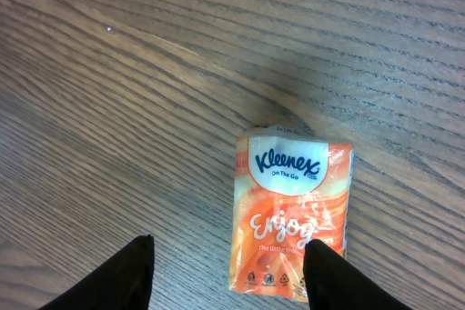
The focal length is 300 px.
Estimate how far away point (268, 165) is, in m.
0.126
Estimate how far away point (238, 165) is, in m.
0.133
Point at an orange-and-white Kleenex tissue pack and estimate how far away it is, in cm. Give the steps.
Position in the image: (293, 168)
Endpoints: (234, 209), (346, 218)
Size in pixels = √((346 − 234)² + (218 − 209)²) = 112 px
True size ≈ 4.8 cm
Distance from the camera = focal length × true size / size in pixels = 300 × 4.8 / 112 = 12.9 cm
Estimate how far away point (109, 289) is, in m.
0.064
